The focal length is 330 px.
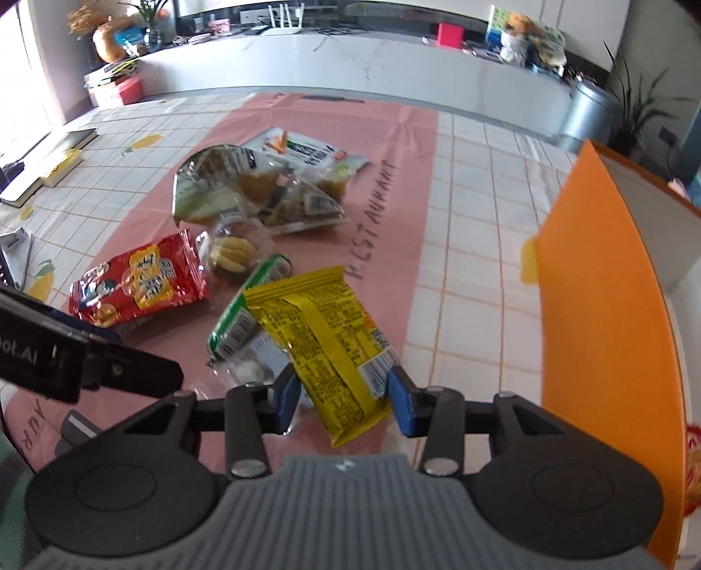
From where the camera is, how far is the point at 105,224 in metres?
0.278

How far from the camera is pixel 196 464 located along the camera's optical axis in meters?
0.053

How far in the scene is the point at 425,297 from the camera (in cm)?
23.4

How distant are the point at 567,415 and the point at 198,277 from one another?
257mm

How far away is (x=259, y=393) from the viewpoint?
0.097m

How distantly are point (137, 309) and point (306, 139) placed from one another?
10.11 inches

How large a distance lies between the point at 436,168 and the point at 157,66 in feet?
6.796

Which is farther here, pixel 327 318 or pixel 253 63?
pixel 253 63

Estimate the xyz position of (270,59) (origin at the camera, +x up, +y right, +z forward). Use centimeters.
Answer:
(121.4, -39.0, 134.3)

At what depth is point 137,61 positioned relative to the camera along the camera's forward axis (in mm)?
1354

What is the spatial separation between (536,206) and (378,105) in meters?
0.270

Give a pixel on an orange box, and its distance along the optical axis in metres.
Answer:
(604, 280), 0.147 metres

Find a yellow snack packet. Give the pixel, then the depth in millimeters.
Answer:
[322,337], 135 millimeters

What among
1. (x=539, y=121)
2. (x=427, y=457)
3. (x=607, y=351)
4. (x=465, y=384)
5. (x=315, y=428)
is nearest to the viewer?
(x=427, y=457)

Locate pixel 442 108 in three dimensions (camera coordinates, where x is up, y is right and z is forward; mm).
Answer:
(910, 470, 1365)

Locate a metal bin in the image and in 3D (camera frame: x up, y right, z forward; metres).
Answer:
(587,114), at (0.803, 1.075, 0.995)

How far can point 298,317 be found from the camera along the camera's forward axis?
0.136 meters

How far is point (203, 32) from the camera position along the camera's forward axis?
4.631 feet

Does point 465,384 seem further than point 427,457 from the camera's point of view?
Yes

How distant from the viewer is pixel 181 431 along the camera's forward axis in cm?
6.6
